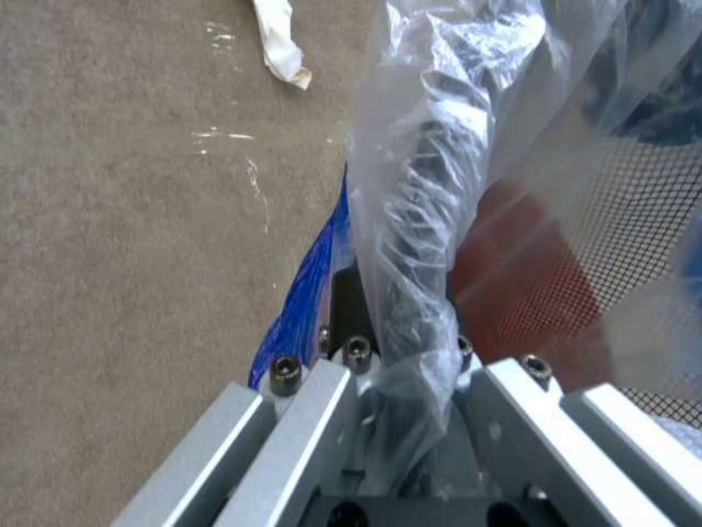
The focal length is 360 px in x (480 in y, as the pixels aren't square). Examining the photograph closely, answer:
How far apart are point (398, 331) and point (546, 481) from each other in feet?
0.127

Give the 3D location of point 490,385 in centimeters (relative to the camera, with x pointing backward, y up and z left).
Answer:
(-8.2, -2.1, -3.2)

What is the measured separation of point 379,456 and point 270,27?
62.5 centimetres

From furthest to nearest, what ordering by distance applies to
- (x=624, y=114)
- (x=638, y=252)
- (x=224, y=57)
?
(x=224, y=57), (x=638, y=252), (x=624, y=114)

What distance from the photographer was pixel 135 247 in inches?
16.40

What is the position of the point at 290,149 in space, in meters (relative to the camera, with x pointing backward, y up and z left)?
(-0.563, 0.134, 0.096)

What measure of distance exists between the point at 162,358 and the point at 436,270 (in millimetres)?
384

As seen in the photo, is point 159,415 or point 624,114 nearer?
point 624,114

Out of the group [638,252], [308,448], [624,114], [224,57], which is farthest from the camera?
[224,57]

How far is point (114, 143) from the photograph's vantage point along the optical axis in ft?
1.466

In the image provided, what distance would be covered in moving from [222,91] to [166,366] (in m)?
0.322

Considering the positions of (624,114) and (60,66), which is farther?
(60,66)

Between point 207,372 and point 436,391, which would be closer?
point 436,391

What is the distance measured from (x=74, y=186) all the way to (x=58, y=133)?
5.9 centimetres

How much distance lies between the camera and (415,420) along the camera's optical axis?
86mm

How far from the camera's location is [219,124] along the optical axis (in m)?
0.524

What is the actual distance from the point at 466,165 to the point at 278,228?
0.430m

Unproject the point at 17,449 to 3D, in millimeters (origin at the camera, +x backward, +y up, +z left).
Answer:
(-316, -125, 298)

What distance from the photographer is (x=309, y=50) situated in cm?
66.9

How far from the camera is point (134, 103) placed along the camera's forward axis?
478 millimetres

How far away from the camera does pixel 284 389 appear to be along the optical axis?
0.091 m

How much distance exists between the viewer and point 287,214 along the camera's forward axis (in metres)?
0.522

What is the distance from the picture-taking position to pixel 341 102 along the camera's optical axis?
659 millimetres
